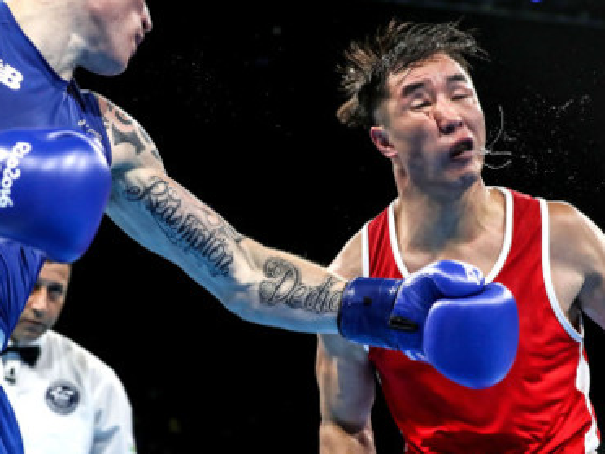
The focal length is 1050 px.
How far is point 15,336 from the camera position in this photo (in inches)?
140

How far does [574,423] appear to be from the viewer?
246 cm

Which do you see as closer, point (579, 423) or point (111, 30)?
point (111, 30)

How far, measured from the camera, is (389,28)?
2.98 m

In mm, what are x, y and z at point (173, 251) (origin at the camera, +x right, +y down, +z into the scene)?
(-272, 51, 2216)

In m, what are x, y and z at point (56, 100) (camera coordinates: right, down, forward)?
(-0.46, -0.24, 1.95)

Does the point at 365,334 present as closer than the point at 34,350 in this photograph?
Yes

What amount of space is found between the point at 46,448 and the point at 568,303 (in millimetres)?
1821

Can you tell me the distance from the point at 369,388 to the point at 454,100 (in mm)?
758

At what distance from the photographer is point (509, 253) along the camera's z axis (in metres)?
2.54

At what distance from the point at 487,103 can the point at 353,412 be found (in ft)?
3.68

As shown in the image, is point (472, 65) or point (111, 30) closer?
point (111, 30)

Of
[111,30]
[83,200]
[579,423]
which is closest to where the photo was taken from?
[83,200]

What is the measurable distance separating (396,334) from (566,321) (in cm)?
67

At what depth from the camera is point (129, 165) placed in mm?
2212

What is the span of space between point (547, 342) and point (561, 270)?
0.18m

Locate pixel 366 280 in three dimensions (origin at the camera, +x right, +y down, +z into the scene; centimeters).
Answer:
(13, 11, 211)

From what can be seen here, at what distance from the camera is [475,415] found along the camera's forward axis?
243 cm

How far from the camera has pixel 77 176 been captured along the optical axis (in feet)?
4.86

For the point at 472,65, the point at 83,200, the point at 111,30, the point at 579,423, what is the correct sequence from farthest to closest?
the point at 472,65
the point at 579,423
the point at 111,30
the point at 83,200

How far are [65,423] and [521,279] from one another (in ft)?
5.63

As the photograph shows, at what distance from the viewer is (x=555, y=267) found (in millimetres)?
2526

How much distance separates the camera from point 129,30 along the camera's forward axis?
6.79 feet
